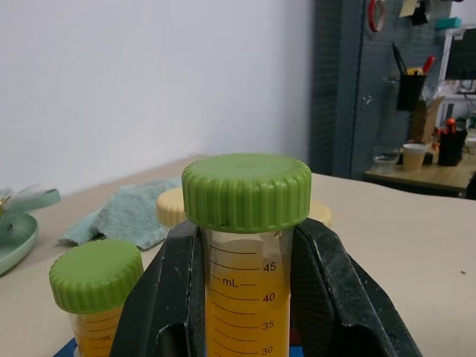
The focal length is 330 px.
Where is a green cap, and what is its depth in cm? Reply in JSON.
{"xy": [234, 192], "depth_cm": 6.9}
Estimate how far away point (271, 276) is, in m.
0.084
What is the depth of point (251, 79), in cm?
87.4
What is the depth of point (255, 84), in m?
0.887
